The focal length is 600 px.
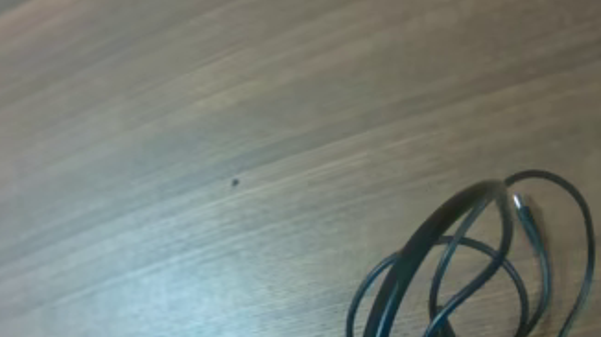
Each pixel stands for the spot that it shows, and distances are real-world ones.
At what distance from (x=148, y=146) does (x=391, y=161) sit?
0.630 ft

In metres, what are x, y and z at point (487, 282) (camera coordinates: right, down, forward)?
(0.104, 0.063, 0.322)

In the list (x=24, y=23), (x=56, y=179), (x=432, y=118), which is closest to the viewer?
(x=432, y=118)

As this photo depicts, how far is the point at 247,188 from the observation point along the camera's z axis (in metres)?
0.408

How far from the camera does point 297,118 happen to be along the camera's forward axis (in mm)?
404

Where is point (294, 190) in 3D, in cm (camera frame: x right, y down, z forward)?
(-0.3, 1.4, 39.2)

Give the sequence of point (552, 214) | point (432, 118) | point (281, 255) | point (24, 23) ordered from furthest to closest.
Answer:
point (24, 23) > point (281, 255) > point (432, 118) > point (552, 214)

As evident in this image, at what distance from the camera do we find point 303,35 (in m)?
0.419

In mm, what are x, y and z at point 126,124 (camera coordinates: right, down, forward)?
(-131, -34, 473)

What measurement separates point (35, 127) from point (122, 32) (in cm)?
10.9

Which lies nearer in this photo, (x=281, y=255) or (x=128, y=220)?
(x=281, y=255)

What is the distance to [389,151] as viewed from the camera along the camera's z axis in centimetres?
36.8

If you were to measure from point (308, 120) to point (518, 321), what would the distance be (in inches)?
7.19

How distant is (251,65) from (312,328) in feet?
0.621

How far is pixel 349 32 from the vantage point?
40.3 centimetres

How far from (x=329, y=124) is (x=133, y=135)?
0.162 m

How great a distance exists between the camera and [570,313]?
299 millimetres

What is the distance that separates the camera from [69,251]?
0.467m

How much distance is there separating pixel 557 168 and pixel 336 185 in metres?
0.134

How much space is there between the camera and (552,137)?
32.5 cm

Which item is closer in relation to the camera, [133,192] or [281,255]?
[281,255]

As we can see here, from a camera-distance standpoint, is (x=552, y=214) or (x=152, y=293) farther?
(x=152, y=293)

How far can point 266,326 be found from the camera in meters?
0.377
